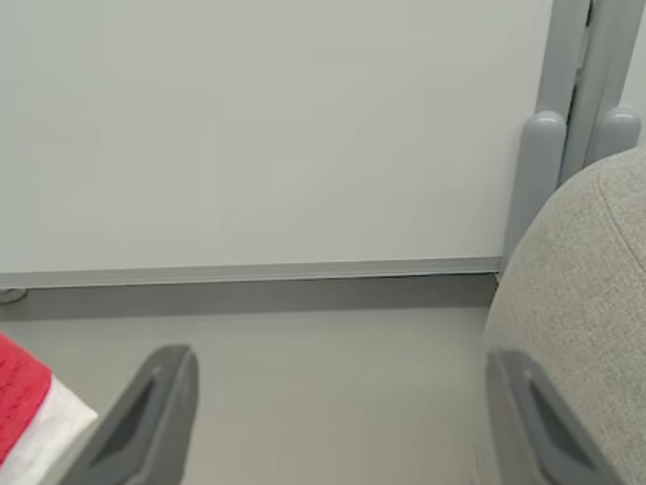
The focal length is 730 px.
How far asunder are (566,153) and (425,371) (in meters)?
0.25

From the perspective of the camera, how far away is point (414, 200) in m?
0.72

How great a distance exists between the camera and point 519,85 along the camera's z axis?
0.66 meters

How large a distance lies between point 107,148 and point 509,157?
1.233ft

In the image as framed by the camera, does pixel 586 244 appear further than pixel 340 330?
No

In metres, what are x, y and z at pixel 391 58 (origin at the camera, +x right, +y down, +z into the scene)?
(0.059, -0.157, 0.643)

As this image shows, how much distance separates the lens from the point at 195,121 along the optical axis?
66.8 cm

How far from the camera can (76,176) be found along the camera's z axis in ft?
2.28

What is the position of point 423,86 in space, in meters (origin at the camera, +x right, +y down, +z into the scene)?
(0.089, -0.136, 0.658)

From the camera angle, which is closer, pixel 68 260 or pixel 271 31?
pixel 271 31

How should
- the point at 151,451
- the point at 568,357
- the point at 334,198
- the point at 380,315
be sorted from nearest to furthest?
the point at 151,451 < the point at 568,357 < the point at 334,198 < the point at 380,315

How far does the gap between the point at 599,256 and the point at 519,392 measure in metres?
0.28

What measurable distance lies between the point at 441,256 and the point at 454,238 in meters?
0.02

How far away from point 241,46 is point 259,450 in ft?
1.17

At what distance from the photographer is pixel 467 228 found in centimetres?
74.0

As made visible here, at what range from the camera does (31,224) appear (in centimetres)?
72.0

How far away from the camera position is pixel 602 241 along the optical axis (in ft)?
1.19

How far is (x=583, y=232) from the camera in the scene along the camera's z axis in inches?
14.87

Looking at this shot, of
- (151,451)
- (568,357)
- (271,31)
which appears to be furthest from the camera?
(271,31)

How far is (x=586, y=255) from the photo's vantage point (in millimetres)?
365

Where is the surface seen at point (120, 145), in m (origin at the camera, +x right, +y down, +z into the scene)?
(-0.187, -0.088, 0.677)

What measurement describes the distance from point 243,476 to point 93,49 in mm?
390

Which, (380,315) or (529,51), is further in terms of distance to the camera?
(380,315)
